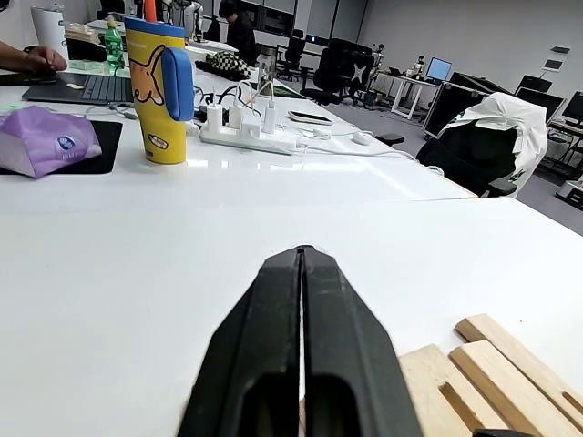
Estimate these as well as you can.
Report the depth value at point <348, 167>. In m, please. 0.663
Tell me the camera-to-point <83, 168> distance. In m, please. 0.430
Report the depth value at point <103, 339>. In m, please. 0.223
